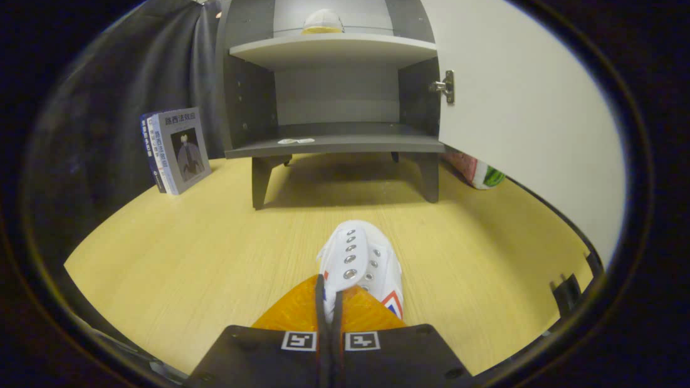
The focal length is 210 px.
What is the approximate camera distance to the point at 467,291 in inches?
7.07

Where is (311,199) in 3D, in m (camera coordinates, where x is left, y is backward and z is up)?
(0.062, -0.380, -0.012)

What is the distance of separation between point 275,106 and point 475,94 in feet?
1.450

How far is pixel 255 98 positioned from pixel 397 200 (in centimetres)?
35.6

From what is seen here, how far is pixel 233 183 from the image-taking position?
17.97 inches

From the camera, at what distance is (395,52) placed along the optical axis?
0.275m

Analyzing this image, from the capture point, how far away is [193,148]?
1.433 ft

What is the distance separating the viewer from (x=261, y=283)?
0.202 metres

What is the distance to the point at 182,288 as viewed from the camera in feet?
0.552

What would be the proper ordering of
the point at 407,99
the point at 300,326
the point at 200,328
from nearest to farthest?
the point at 300,326, the point at 200,328, the point at 407,99

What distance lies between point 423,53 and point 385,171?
33.6 centimetres

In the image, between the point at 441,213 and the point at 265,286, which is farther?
the point at 441,213

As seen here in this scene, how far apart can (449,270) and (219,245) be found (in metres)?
0.317

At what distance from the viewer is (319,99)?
1.533ft

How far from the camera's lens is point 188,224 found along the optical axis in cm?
29.4

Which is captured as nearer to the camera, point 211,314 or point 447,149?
point 211,314

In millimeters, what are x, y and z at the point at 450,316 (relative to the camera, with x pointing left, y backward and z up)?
(-111, -153, -142)

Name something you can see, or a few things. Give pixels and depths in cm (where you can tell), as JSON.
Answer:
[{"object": "bag", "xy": [479, 173], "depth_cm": 38.3}, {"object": "table", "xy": [188, 257], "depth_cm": 21.9}, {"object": "shoe", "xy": [361, 267]}, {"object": "cabinet", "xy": [250, 88], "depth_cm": 30.7}, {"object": "book", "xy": [178, 150], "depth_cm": 38.5}]
